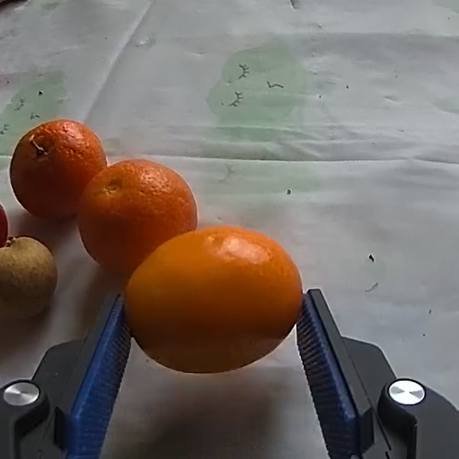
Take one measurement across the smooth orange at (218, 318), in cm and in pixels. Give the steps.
Real span ≈ 3.6 cm
Edge pixels: (196, 230), (231, 369)
Apparent span = √((231 - 196)² + (369 - 230)²) = 143 px
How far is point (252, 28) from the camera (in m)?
0.253
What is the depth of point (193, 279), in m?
0.107
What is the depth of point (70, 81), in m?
0.249
